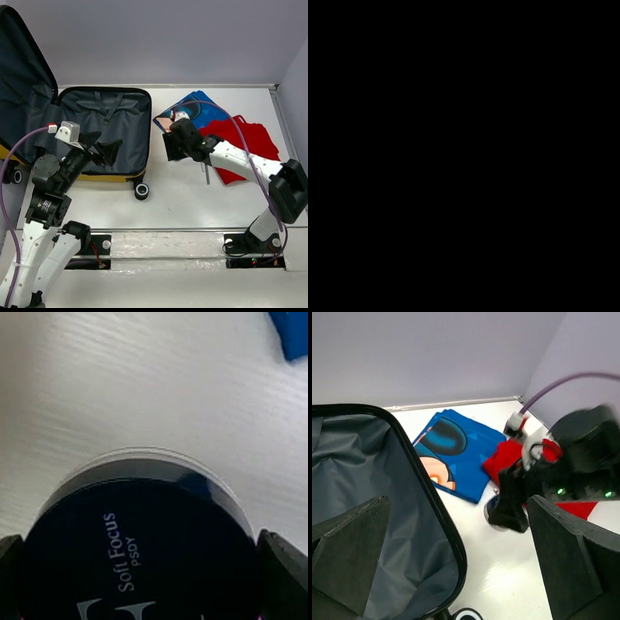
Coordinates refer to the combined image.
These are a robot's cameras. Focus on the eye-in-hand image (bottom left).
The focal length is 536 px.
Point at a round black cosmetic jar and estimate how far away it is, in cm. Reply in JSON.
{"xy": [138, 587], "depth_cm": 13.4}
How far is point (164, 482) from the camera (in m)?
0.127
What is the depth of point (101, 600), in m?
0.135
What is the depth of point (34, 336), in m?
0.237
